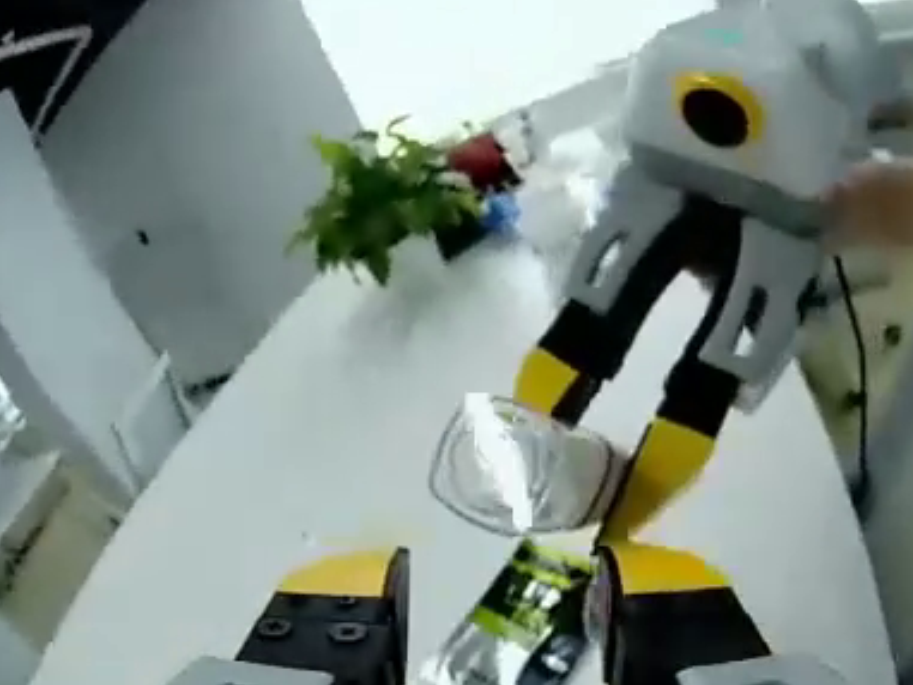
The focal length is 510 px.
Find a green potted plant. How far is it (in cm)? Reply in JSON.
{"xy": [391, 195], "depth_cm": 94.6}
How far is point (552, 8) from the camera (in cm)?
189.8
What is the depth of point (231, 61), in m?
2.068
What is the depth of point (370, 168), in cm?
95.2
